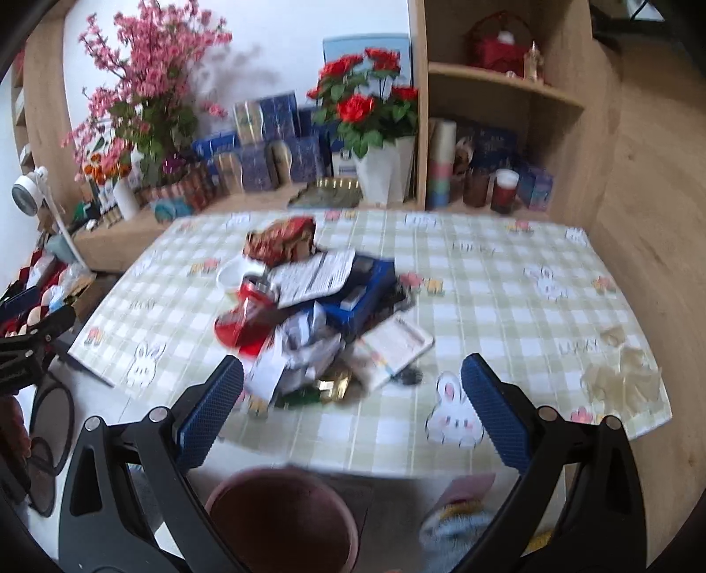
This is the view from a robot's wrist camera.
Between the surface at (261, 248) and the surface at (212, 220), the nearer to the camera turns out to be the surface at (261, 248).
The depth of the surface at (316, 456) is 9.9 inches.
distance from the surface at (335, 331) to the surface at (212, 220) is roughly 22.7 inches
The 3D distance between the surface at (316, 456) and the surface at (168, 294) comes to 17.2 inches.
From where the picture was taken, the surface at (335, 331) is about 13.4 inches away.
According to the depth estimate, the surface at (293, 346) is 10.5 inches from the camera.
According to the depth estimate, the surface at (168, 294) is 18.4 inches from the camera.
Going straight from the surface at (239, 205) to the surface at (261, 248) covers 21.1 inches.
